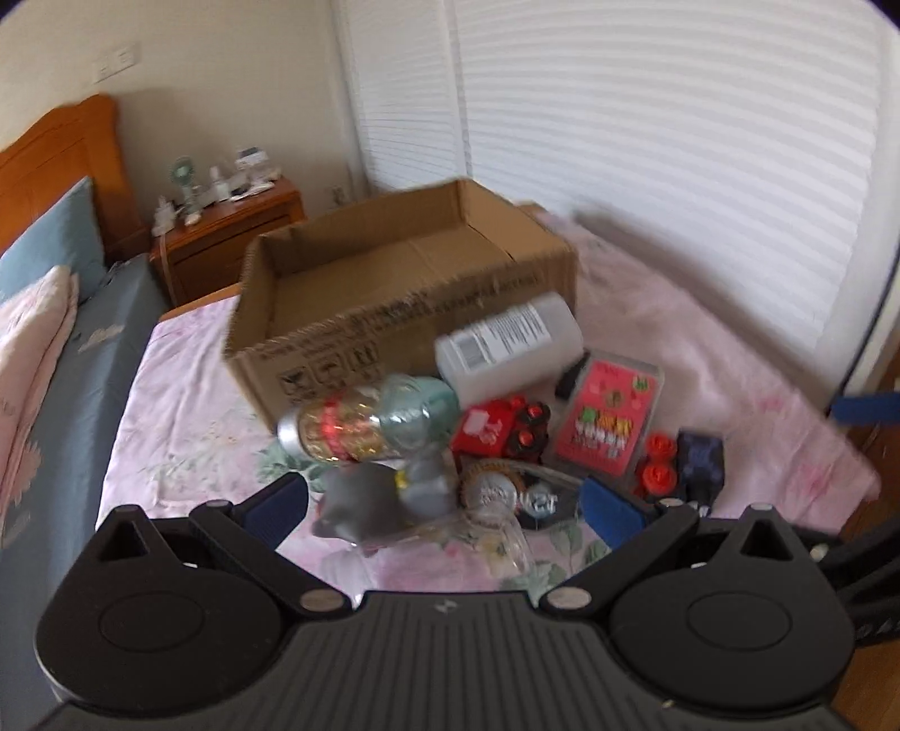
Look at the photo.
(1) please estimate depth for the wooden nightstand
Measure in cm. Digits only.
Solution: 102.5
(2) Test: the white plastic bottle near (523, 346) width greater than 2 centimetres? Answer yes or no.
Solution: Yes.
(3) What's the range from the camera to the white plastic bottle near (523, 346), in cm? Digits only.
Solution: 24.3
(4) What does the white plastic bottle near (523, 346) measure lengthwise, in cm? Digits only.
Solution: 8.8
